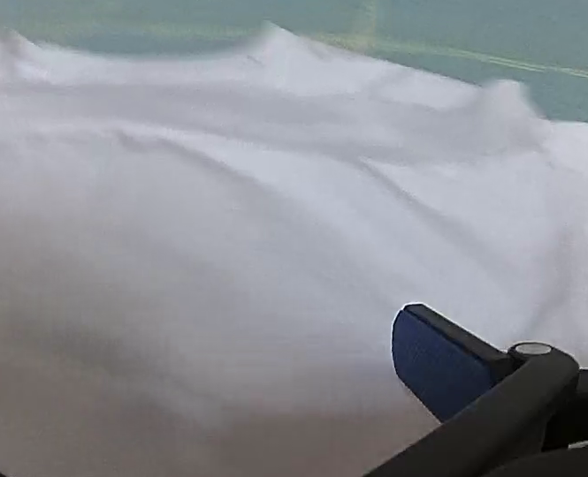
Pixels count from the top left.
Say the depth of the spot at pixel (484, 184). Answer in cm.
21.1 centimetres
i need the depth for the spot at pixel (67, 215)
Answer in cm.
20.7 centimetres
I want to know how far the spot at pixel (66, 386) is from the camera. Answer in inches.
6.7 inches
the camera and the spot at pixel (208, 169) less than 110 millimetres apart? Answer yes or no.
no
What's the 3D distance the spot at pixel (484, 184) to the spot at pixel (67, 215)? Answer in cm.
13.6 centimetres
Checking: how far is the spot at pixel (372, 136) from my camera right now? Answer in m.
0.234 metres
